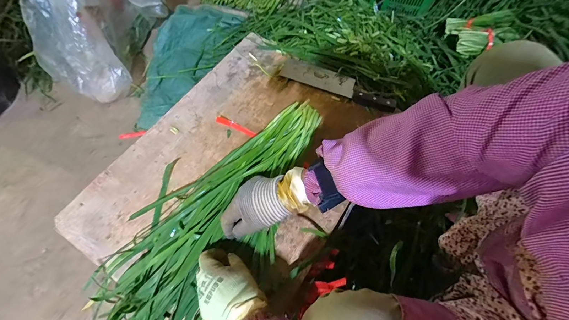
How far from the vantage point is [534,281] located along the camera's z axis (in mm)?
318

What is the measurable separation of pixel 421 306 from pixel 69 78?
1.173 m

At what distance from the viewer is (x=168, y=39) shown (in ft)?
3.332

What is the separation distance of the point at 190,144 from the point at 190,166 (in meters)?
0.049

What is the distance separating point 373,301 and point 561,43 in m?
0.947

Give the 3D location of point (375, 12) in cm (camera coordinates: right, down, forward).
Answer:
(25.8, -41.7, 74.2)

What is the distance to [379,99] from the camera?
1.916 ft

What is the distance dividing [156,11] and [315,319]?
105.0 centimetres

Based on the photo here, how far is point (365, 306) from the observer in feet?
0.985

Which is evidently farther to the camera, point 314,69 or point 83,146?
point 83,146

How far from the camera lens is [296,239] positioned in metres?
0.474

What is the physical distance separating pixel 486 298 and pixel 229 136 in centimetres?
50.3

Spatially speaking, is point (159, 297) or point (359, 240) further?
point (359, 240)

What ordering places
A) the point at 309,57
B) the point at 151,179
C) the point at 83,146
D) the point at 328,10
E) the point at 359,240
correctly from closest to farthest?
the point at 151,179 < the point at 359,240 < the point at 309,57 < the point at 328,10 < the point at 83,146

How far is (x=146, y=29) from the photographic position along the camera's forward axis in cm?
103.2

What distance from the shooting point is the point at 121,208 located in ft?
1.587

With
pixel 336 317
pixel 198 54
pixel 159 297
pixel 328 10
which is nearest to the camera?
pixel 336 317

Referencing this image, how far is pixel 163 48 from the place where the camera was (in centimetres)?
101.9

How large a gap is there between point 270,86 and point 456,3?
3.174 ft

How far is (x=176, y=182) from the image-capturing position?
50.6 cm

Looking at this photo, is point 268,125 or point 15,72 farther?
point 15,72

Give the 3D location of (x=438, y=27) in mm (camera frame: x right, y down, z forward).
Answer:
(614, -530, 1044)

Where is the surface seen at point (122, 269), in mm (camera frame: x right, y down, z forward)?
(-276, 188, 446)
